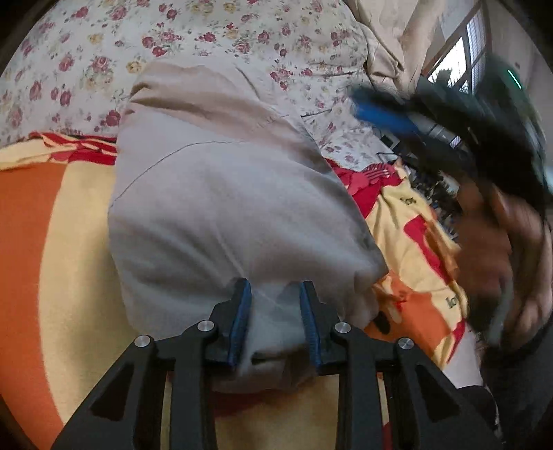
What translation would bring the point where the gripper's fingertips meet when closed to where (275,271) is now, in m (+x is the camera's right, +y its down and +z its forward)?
(0.000, -0.014, -0.019)

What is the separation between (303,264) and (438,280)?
37.1 cm

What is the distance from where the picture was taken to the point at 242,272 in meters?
0.106

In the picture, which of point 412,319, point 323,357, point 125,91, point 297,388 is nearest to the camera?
point 323,357

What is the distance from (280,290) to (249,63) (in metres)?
0.405

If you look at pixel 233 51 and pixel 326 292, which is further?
pixel 233 51

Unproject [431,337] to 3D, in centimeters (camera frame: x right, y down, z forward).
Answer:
(24.8, 16.8, 24.1)

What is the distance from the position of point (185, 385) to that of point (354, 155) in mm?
562

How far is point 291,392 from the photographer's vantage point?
112 mm

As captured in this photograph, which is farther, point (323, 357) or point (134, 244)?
point (134, 244)

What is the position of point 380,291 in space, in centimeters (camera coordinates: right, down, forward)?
(13.0, 7.4, 23.5)

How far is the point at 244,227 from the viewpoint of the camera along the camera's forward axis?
0.364ft

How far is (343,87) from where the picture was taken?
47.0 cm

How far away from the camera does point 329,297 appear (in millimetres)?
122

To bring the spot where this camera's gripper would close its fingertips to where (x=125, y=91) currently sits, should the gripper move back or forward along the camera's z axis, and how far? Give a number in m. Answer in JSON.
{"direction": "forward", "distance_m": 0.059}

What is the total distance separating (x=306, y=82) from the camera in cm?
40.8

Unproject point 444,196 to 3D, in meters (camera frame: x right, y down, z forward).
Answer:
(0.476, -0.101, 0.459)

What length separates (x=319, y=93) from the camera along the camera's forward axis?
43.3cm

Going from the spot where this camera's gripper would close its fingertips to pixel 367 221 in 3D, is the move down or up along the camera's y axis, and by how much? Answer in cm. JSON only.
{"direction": "up", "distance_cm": 5.5}

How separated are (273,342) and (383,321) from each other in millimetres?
187

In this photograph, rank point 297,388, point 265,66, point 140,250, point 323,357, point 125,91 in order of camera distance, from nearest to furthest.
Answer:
point 323,357
point 140,250
point 297,388
point 125,91
point 265,66

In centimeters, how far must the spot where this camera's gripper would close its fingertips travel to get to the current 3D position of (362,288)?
6.0

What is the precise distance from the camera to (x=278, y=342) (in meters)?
0.089

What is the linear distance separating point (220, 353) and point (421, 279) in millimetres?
389

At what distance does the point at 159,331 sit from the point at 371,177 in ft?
1.501

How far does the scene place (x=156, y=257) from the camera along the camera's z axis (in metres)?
0.093

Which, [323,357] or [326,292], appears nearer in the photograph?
[323,357]
